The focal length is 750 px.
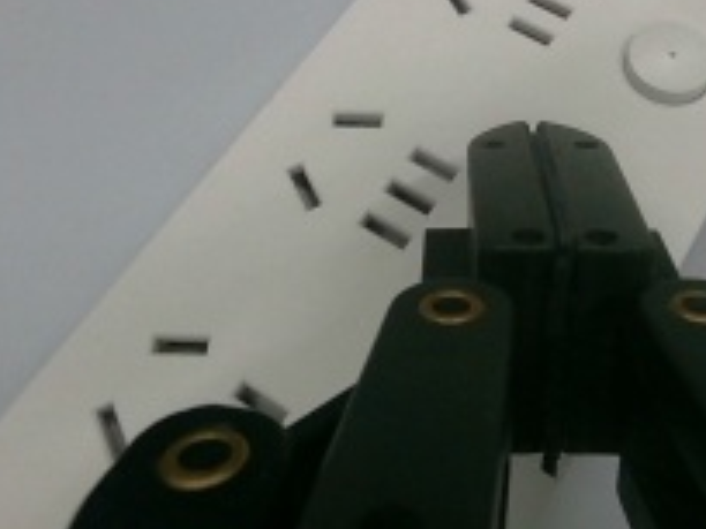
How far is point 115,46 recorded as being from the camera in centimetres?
17.1

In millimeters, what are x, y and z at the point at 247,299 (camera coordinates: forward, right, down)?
(113, -15, 5)

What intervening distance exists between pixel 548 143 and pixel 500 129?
18 mm

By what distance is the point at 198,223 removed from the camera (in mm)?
119

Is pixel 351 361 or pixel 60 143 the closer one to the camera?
pixel 351 361

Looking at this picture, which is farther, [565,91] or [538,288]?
[565,91]

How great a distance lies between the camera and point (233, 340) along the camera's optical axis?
0.111 meters

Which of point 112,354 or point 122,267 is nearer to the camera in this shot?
point 112,354

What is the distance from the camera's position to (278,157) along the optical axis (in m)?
0.121

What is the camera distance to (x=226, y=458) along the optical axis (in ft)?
0.213

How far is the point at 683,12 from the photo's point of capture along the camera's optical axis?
0.119 meters

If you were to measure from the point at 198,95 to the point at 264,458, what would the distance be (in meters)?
0.114

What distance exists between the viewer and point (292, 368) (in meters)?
0.108

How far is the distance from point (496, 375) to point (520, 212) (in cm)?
2.6

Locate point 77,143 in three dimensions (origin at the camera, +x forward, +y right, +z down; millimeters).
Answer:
(163, -55, -25)

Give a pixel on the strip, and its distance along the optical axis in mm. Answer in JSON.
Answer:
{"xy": [441, 74], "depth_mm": 122}

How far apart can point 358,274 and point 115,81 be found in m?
0.085

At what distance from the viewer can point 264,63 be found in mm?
163
